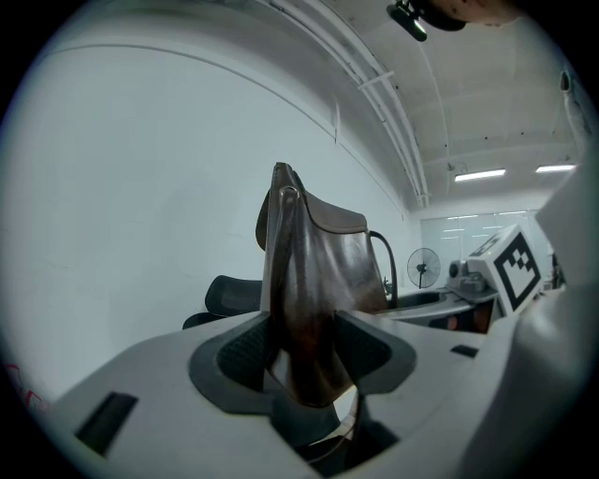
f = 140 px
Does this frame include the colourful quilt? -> Nope
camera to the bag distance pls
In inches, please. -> 4.0 in
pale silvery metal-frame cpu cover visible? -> Nope
